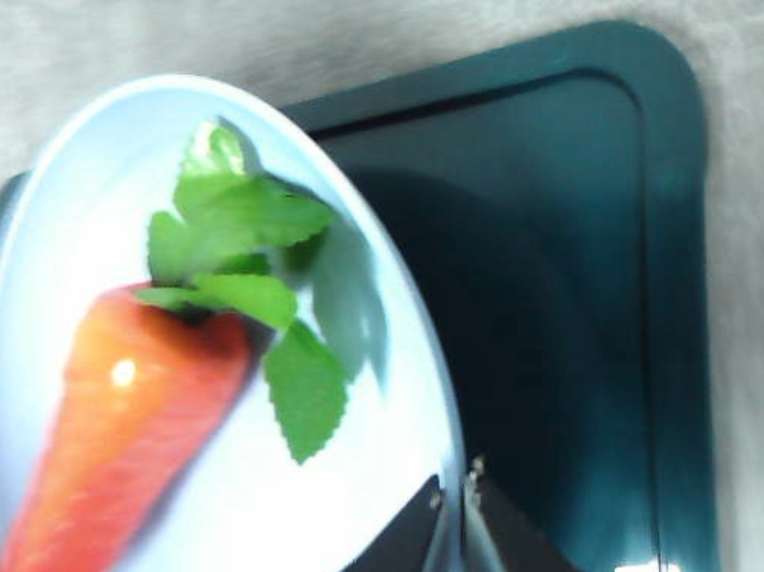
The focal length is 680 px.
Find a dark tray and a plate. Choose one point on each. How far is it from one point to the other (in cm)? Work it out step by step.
Dark tray: at (530, 172), depth ≈ 17.2 cm
Plate: at (253, 528), depth ≈ 19.0 cm
Gap in the image plane ≈ 12.0 cm
Depth gap = 19.0 - 17.2 = 1.8 cm
Straight-line distance = sqrt(gap in the image plane^2 + depth gap^2) = sqrt(12.0^2 + 1.8^2) = 12.1 cm
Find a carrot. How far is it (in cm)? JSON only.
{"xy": [155, 378], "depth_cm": 17.3}
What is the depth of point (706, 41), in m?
0.16
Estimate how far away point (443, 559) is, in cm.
11.2
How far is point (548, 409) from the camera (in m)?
0.17
